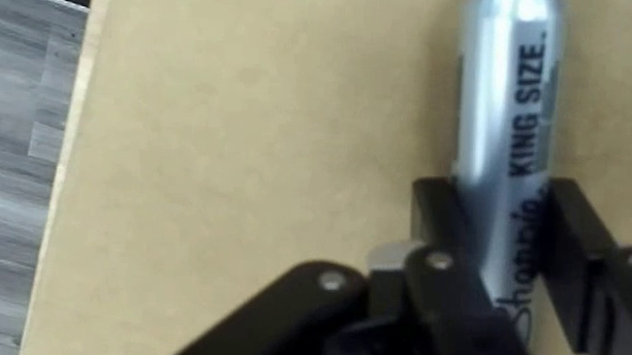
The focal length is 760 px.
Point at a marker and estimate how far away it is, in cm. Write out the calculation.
Location: (507, 78)
Opposite edges: (455, 161), (549, 167)
Size in the image = sqrt((549 - 455)**2 + (167 - 161)**2) = 94 px
Real size ~ 1.9 cm
Depth = focal length * real size / size in the image = 760 * 1.9 / 94 = 15.4 cm
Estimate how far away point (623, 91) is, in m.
0.17
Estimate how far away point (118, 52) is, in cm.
16.6
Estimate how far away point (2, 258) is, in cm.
127.0
